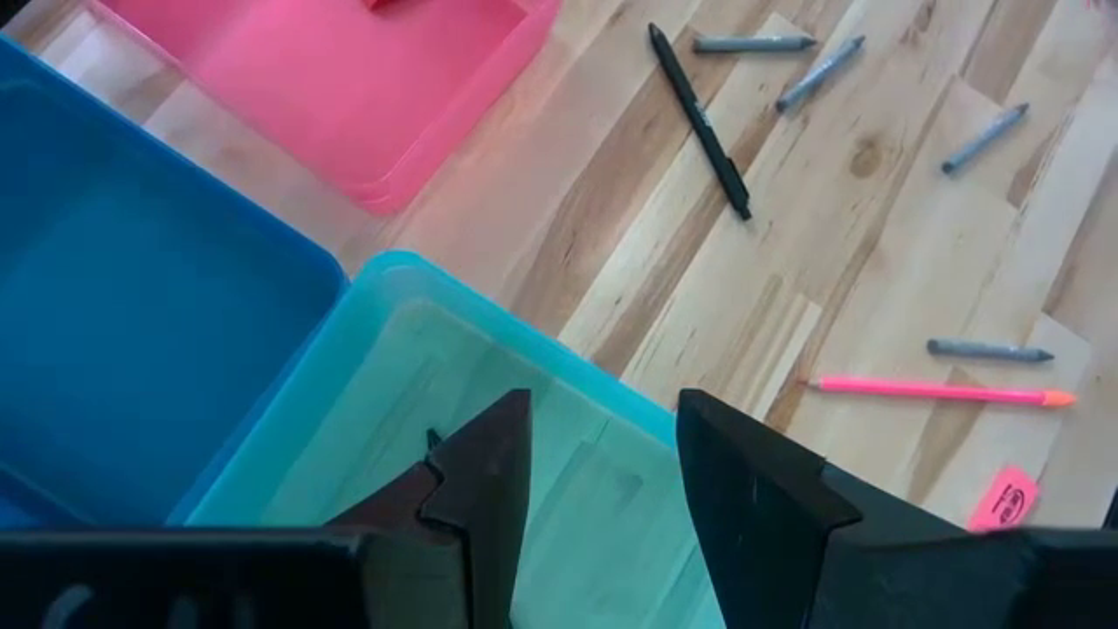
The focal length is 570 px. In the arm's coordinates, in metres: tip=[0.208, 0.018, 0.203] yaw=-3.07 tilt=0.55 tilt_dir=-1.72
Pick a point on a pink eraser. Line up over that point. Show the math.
Pink eraser: pixel (1015, 490)
Spot straight below the gripper: (531, 424)
Offset right in the picture ≈ 0.307 m
Offset up in the picture ≈ -0.041 m
Picture right, in the arm's axes = (cos(yaw), sin(yaw)) = (cos(-3.07), sin(-3.07)) = (-0.997, -0.072)
Picture up, in the arm's axes = (-sin(yaw), cos(yaw)) = (0.072, -0.997)
Move = offset right × picture right + offset up × picture up = 0.307 × (-0.997, -0.072) + (-0.041) × (0.072, -0.997) = (-0.309, 0.019) m
New position = tip + move = (0.208, 0.018) + (-0.309, 0.019) = (-0.101, 0.037) m
Length of the move = √((-0.309)² + 0.019²) = 0.310 m
Already lined up (within 0.02 m)? 0.310 ≥ 0.02, so no
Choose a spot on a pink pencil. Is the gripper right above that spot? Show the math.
Pink pencil: pixel (832, 383)
Spot straight below the gripper: (531, 424)
Offset right in the picture ≈ 0.186 m
Offset up in the picture ≈ 0.025 m
Picture right, in the arm's axes = (cos(yaw), sin(yaw)) = (cos(-3.07), sin(-3.07)) = (-0.997, -0.072)
Picture up, in the arm's axes = (-sin(yaw), cos(yaw)) = (0.072, -0.997)
Move = offset right × picture right + offset up × picture up = 0.186 × (-0.997, -0.072) + 0.025 × (0.072, -0.997) = (-0.184, -0.038) m
New position = tip + move = (0.208, 0.018) + (-0.184, -0.038) = (0.024, -0.020) m
Length of the move = √((-0.184)² + (-0.038)²) = 0.188 m
Lined up (within 0.02 m)? 0.188 ≥ 0.02, so no
